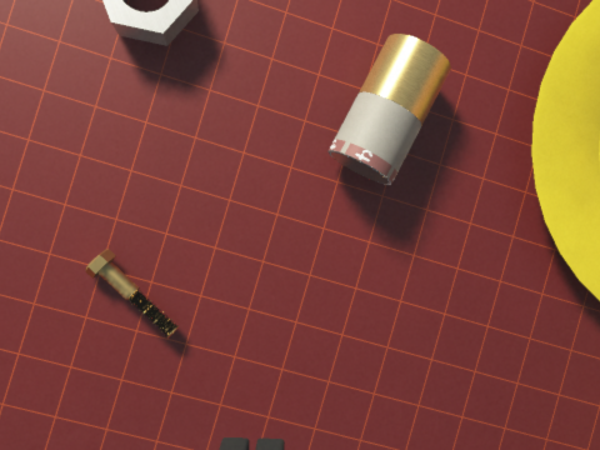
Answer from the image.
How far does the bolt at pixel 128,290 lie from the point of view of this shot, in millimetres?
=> Roughly 289 millimetres.
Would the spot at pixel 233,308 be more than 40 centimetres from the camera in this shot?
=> no
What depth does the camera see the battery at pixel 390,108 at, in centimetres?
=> Roughly 27.8 centimetres from the viewpoint.
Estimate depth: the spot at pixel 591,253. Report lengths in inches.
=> Around 12.2 inches.
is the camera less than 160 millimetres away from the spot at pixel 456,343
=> no
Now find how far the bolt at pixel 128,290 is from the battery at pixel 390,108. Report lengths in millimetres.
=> 142 millimetres or so.
